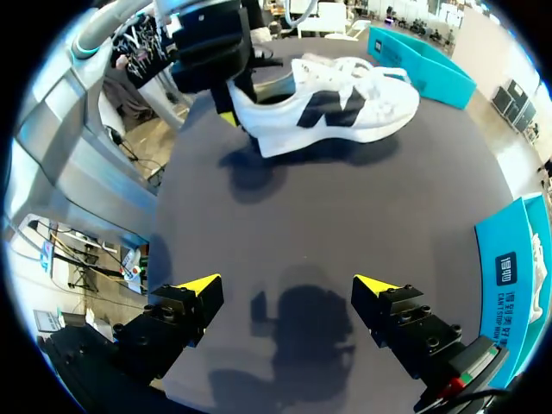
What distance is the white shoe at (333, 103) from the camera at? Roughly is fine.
20 cm

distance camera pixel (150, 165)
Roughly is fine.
142 cm

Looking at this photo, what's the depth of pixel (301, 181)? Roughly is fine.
28 cm

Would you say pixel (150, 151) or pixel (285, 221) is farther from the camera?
Pixel (150, 151)

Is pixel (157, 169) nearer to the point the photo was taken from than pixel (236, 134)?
No

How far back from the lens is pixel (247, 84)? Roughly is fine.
19 cm

